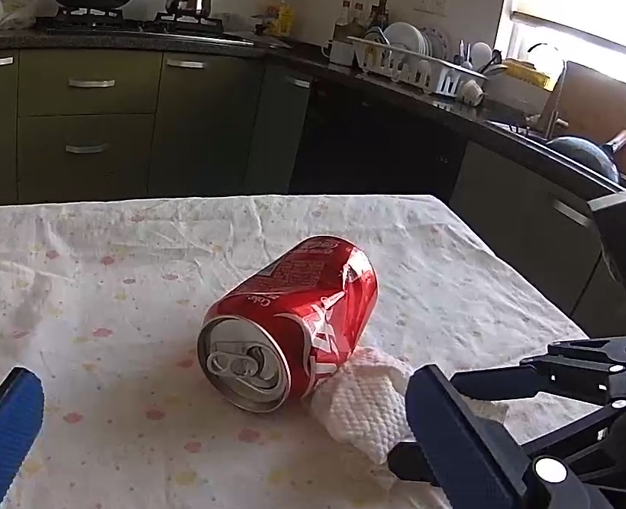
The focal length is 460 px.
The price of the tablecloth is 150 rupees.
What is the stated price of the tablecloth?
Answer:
150 rupees
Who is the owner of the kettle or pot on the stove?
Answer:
The photo cannot tell.
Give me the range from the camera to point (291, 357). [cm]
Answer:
20.5 cm
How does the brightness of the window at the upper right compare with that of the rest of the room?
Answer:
The window is much brighter.
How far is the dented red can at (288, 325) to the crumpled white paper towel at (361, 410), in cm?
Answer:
5.6 cm
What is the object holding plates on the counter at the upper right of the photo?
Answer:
A white dish rack
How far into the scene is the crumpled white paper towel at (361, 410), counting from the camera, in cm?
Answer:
21.3 cm
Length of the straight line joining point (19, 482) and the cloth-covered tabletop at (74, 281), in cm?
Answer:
15.7 cm
